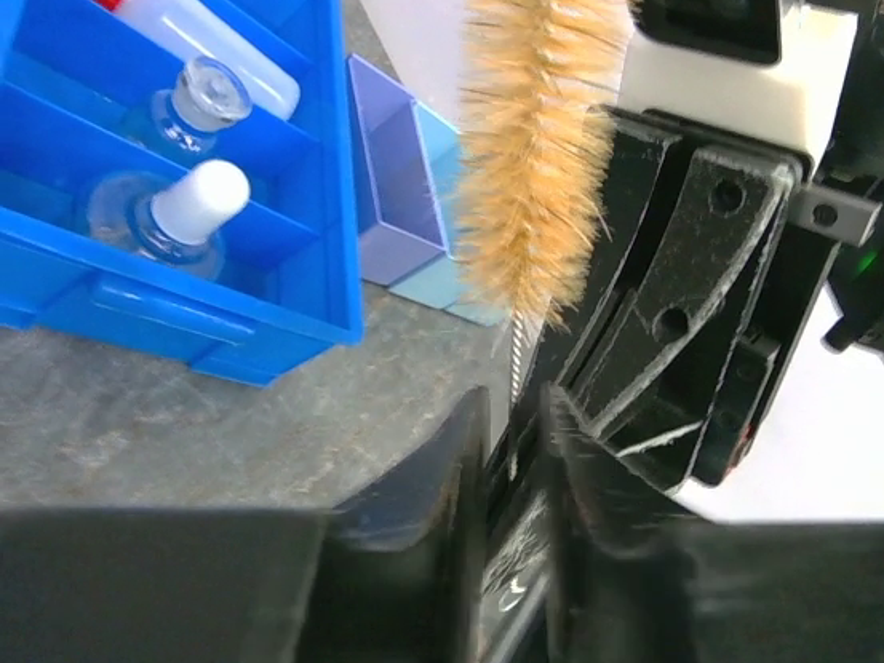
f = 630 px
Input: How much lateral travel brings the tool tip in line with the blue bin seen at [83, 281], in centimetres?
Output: Left: 18.8 cm
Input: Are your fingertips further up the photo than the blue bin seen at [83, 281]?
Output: No
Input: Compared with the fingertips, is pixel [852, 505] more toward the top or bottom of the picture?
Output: Bottom
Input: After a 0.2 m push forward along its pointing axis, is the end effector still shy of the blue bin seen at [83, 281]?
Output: No
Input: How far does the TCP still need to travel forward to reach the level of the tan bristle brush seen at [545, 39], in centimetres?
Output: 1.7 cm
